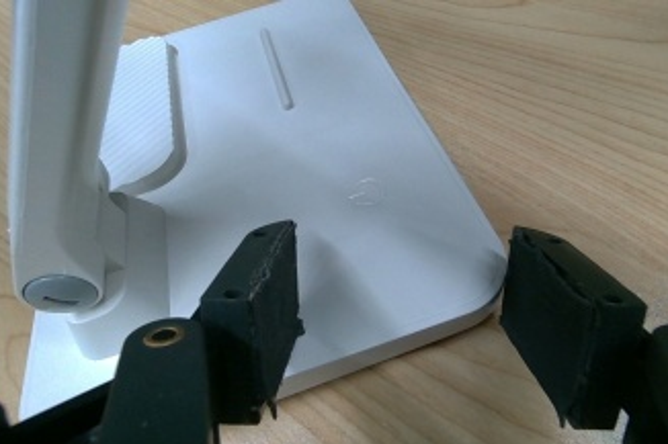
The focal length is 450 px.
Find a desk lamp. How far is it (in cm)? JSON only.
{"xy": [265, 129], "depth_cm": 15.2}
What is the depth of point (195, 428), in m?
0.05
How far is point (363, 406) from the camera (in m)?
0.11
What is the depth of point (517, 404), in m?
0.10
